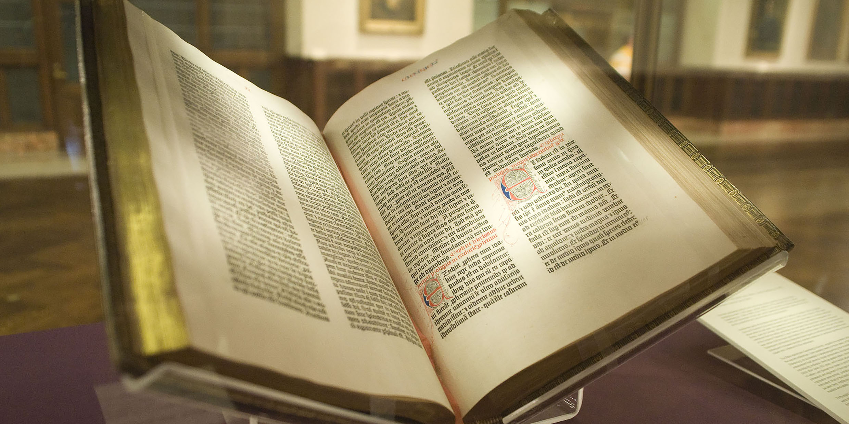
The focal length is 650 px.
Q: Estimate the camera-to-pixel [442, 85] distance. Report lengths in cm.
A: 79.6 centimetres.
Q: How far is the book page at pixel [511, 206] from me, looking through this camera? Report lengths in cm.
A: About 68.1 centimetres.
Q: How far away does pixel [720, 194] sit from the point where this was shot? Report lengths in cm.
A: It's about 64.5 centimetres away.
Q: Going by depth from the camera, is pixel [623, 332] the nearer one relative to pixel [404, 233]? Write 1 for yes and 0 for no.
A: 1
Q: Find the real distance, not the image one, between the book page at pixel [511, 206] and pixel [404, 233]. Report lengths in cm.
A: 11.8 centimetres
